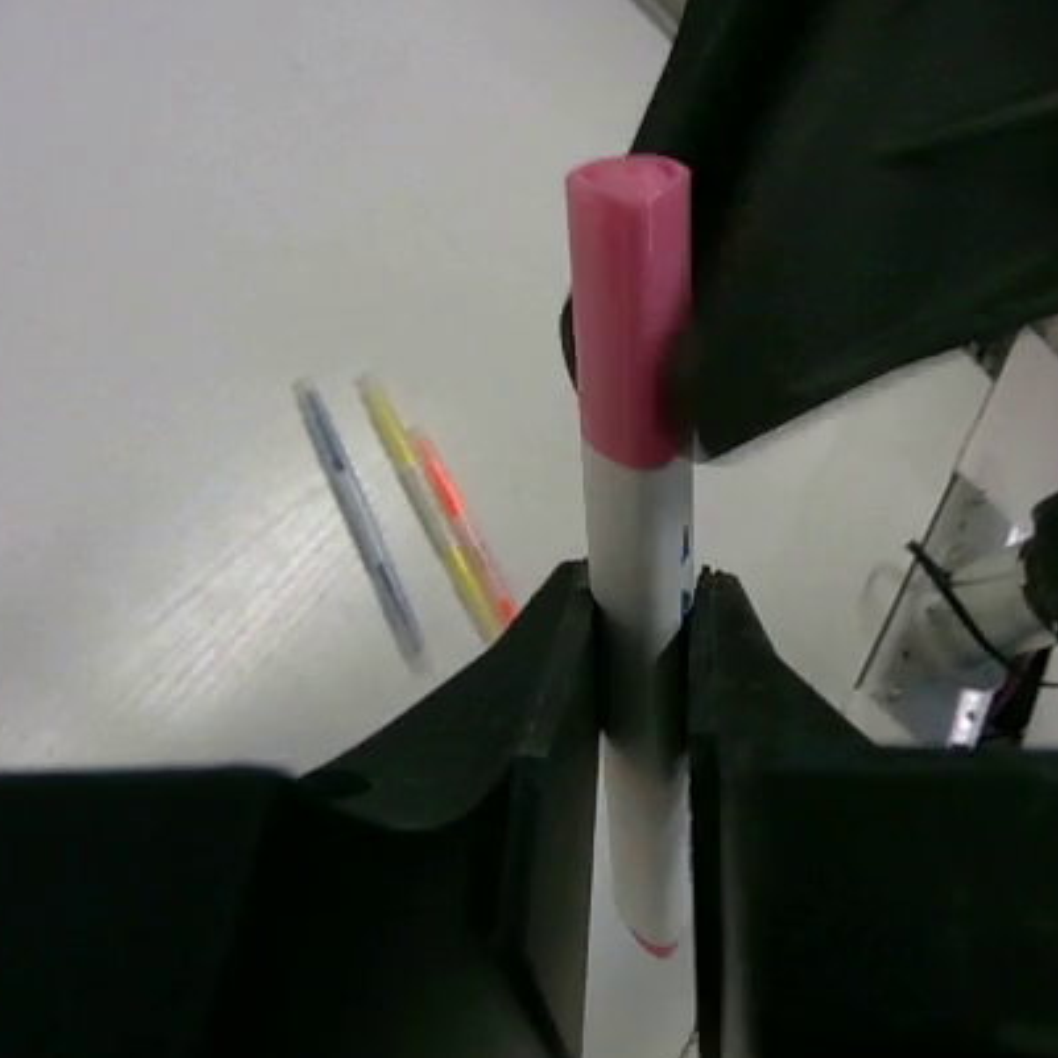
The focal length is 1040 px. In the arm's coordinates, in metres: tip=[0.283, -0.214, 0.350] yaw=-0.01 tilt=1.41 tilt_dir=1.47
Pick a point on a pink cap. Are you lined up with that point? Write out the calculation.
Pink cap: pixel (629, 204)
Spot straight below the gripper: (243, 882)
Error right in the picture ≈ -0.033 m (as if seen from straight overhead; perspective puts the point's pixel right of the landing spot)
Error up in the picture ≈ 0.009 m
Picture right, in the arm's axes = (cos(yaw), sin(yaw)) = (cos(-0.01), sin(-0.01)) = (1.000, -0.010)
Picture up, in the arm's axes = (-sin(yaw), cos(yaw)) = (0.010, 1.000)
Move = error right × picture right + error up × picture up = -0.033 × (1.000, -0.010) + 0.009 × (0.010, 1.000) = (-0.033, 0.009) m
New position = tip + move = (0.283, -0.214) + (-0.033, 0.009) = (0.250, -0.205) m
Length of the move = √((-0.033)² + 0.009²) = 0.034 m
Lined up (within 0.02 m)? 0.034 ≥ 0.02, so no
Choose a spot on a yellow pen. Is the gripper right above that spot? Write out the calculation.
Yellow pen: pixel (375, 402)
Spot straight below the gripper: (243, 882)
Error right in the picture ≈ 0.019 m
Error up in the picture ≈ 0.227 m
Picture right, in the arm's axes = (cos(yaw), sin(yaw)) = (cos(-0.01), sin(-0.01)) = (1.000, -0.010)
Picture up, in the arm's axes = (-sin(yaw), cos(yaw)) = (0.010, 1.000)
Move = error right × picture right + error up × picture up = 0.019 × (1.000, -0.010) + 0.227 × (0.010, 1.000) = (0.021, 0.227) m
New position = tip + move = (0.283, -0.214) + (0.021, 0.227) = (0.304, 0.013) m
Length of the move = √(0.021² + 0.227²) = 0.228 m
Lined up (within 0.02 m)? 0.228 ≥ 0.02, so no
